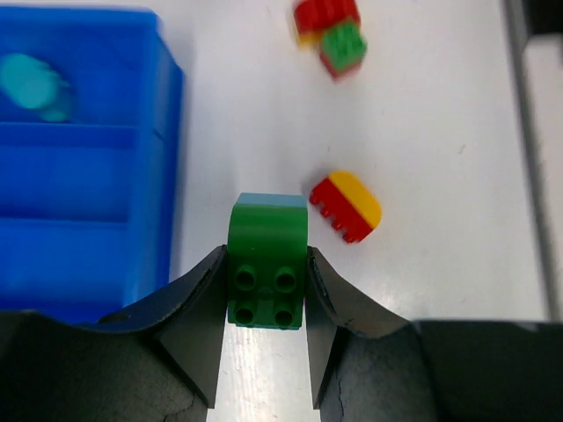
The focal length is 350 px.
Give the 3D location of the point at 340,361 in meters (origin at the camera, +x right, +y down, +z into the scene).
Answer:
(0.010, 0.025, 0.058)

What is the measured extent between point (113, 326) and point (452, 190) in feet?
1.13

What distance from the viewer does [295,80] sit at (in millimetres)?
352

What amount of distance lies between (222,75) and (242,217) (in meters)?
0.26

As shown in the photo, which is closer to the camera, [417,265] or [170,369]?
[170,369]

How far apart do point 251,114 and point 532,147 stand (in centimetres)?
28.5

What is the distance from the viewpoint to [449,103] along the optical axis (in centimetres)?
34.9

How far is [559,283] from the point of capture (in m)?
0.32

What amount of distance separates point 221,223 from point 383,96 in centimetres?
20.9

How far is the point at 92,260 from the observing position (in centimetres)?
32.9

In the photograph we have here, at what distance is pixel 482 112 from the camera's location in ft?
1.14

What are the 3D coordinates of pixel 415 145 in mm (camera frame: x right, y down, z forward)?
(136, -68, 344)

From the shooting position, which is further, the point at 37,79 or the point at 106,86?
the point at 106,86

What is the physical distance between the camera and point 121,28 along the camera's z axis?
28.0 centimetres

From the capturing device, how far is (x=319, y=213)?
33.6 cm

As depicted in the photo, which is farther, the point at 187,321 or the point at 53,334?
the point at 187,321

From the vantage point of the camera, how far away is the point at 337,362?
6.1 cm

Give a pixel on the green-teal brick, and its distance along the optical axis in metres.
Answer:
(266, 265), 0.135 metres
